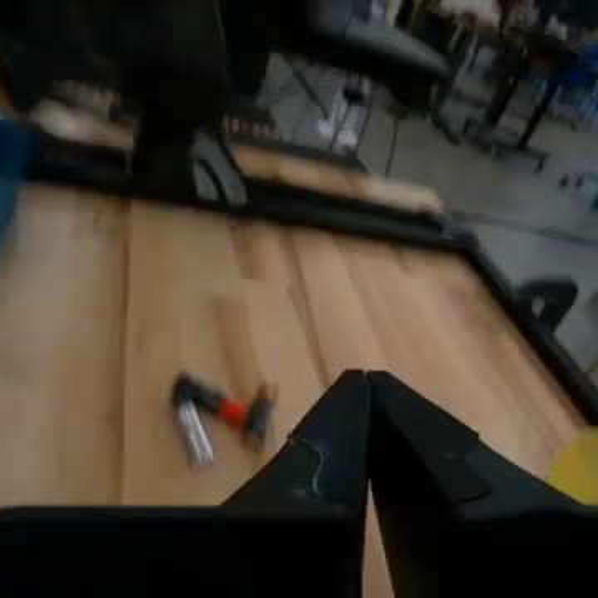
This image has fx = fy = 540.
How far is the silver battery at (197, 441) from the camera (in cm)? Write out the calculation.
Actual size ≈ 4.1 cm
Opposite edges: (183, 401), (205, 465)
Size in pixels = √((205 − 183)² + (465 − 401)²) = 68 px
Depth = focal length × actual size / size in pixels = 540 × 4.1 / 68 = 32.6 cm
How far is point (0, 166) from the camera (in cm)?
42.0
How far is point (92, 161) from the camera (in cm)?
49.1
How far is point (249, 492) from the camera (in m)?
0.060
